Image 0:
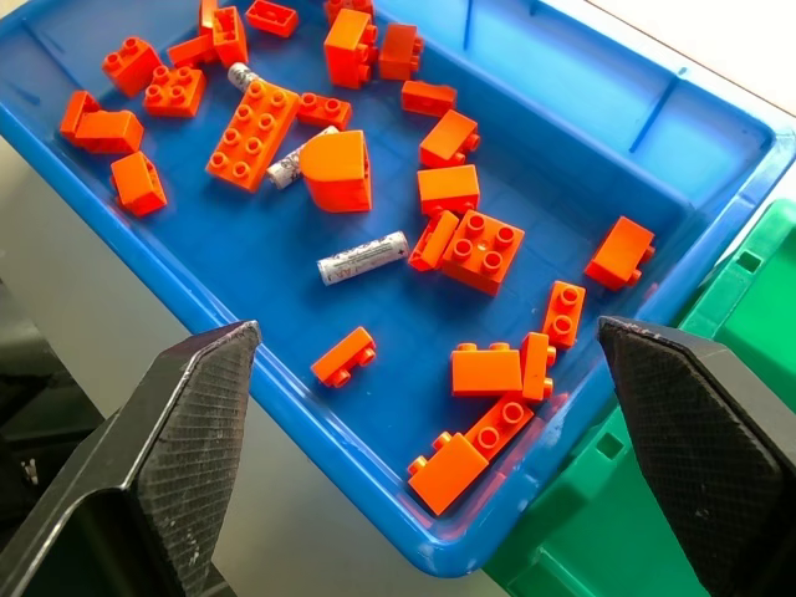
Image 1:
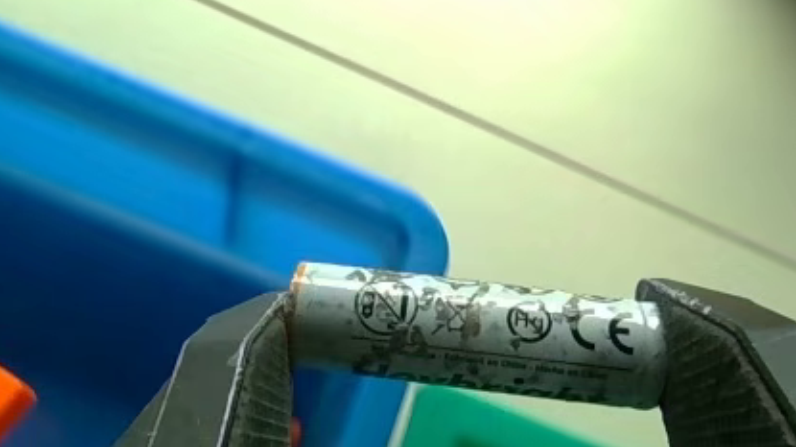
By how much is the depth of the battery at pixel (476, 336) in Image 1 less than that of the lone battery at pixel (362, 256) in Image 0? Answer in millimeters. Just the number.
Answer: 151
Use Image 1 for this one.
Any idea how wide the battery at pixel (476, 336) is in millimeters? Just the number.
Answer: 14
